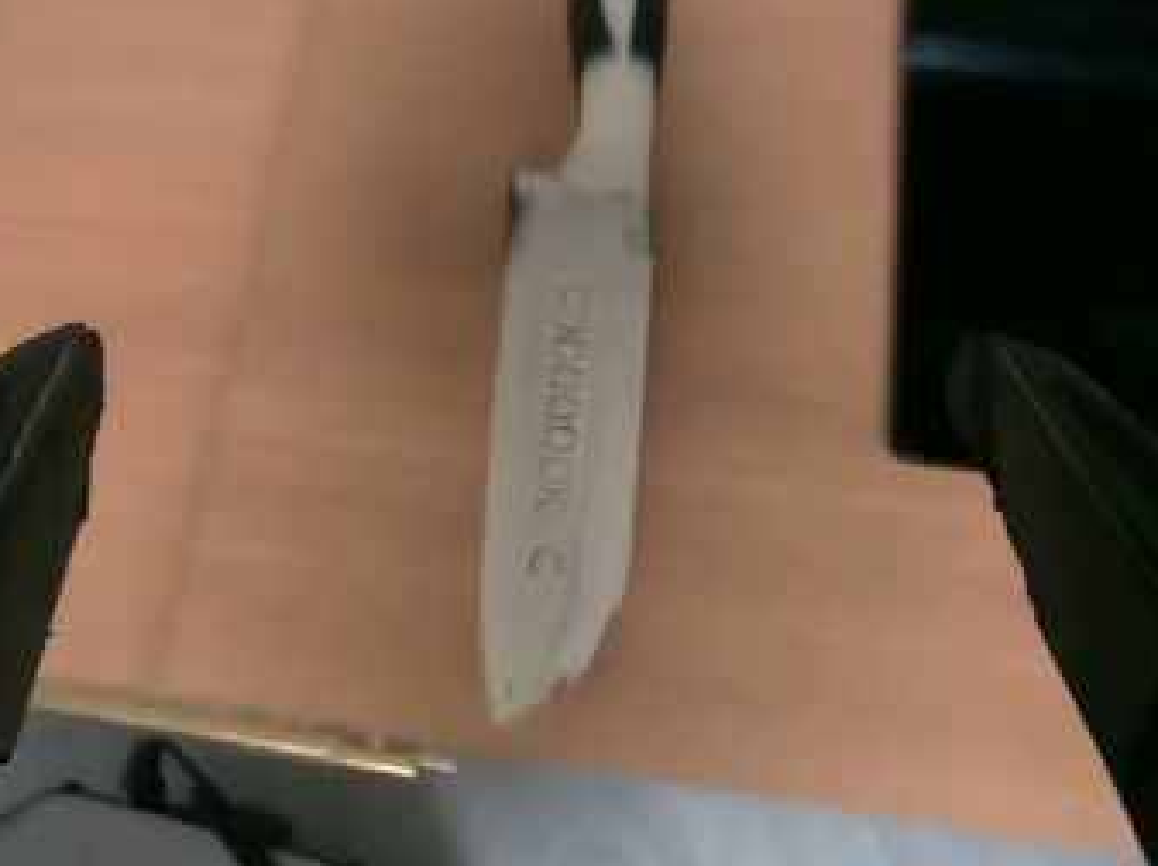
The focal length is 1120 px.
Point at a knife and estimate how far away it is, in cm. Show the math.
Location: (568, 424)
Edge pixels: (503, 286), (650, 298)
Size in pixels = sqrt((650 - 503)^2 + (298 - 286)^2) = 147 px
Actual size: about 4.4 cm
Depth = focal length * actual size / size in pixels = 1120 * 4.4 / 147 = 33.5 cm
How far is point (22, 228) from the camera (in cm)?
36.6
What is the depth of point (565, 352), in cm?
31.9
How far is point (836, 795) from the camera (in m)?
0.284
